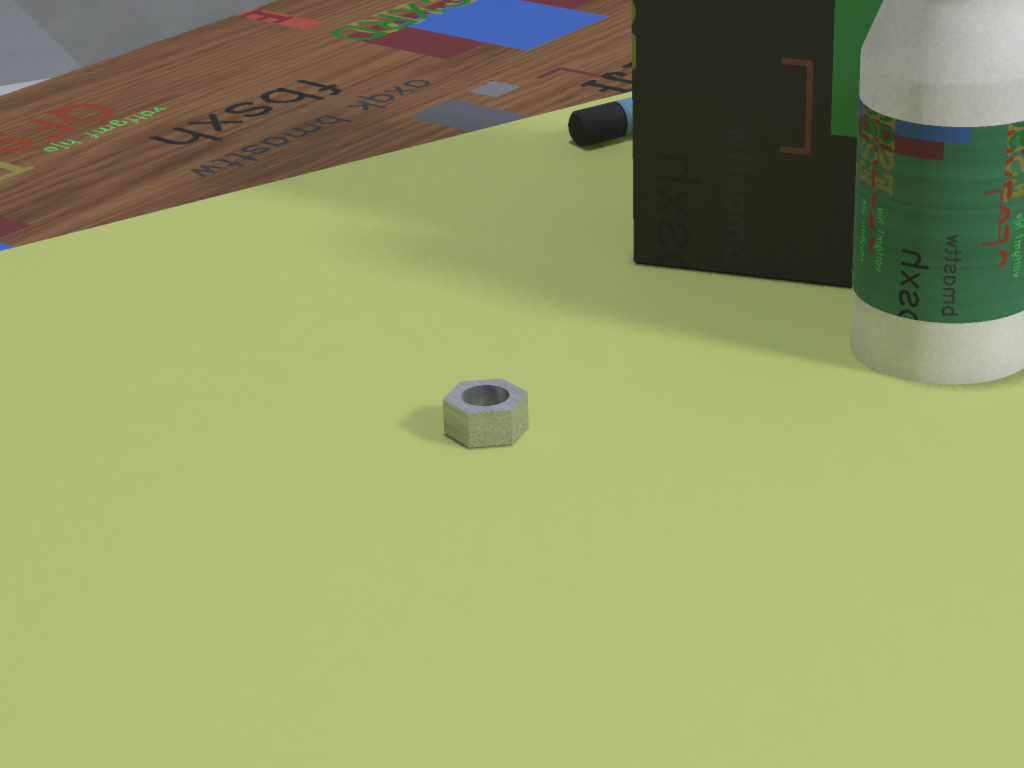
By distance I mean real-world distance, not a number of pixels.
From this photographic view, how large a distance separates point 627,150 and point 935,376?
0.172 metres

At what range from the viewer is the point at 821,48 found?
52.7 centimetres

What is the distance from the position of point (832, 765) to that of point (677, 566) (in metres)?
0.070

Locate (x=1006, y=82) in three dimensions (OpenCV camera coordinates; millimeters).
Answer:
(104, -63, 471)

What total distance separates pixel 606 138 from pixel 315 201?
91 mm

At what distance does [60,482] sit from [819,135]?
19.8 centimetres

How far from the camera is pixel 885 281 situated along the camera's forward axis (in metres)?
0.497

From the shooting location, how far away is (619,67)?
0.721 m

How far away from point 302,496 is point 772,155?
0.155 m

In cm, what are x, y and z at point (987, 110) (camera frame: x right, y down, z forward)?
(10.1, -5.8, 47.3)

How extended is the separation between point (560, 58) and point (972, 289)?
27.0 centimetres

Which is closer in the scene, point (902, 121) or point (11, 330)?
point (902, 121)

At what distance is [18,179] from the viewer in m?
0.643

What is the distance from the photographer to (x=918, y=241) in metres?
0.488

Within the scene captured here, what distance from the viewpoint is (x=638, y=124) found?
55.2 cm

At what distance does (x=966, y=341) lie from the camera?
0.496 meters

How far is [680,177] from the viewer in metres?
0.554

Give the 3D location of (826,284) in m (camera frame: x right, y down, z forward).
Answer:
(0.078, -0.025, 0.553)

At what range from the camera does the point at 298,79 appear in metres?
0.720

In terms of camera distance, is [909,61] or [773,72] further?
[773,72]
